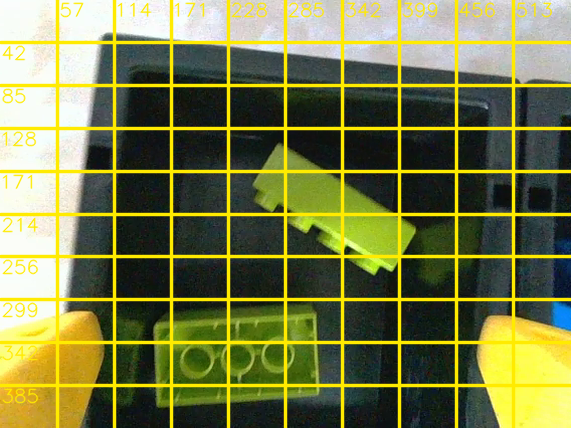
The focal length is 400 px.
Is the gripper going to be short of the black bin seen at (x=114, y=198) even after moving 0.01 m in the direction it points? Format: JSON {"answer": true}
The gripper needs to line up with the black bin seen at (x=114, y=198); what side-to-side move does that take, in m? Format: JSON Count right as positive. {"right_m": -0.047}
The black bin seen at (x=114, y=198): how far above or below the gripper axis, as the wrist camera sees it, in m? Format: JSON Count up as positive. {"up_m": 0.024}
